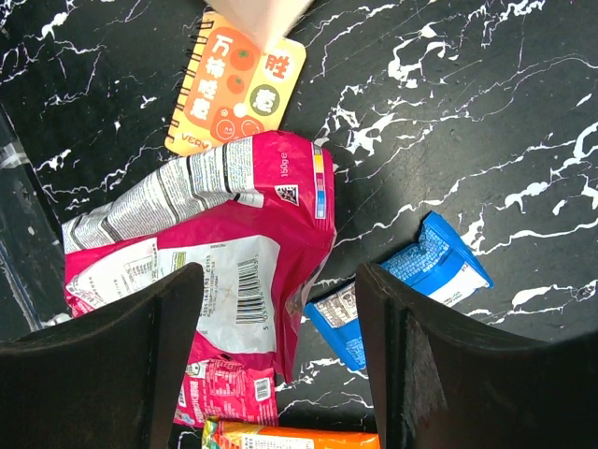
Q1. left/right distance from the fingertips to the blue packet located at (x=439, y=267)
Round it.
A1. It comes to 0.10m to the right.

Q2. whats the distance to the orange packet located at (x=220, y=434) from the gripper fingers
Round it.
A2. 0.23m away.

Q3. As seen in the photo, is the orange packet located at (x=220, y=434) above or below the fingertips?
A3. In the photo, the orange packet located at (x=220, y=434) is below the fingertips.

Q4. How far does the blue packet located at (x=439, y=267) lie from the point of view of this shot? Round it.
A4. 0.24m.

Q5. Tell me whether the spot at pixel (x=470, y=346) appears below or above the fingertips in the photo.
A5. In the photo, the spot at pixel (x=470, y=346) is below the fingertips.

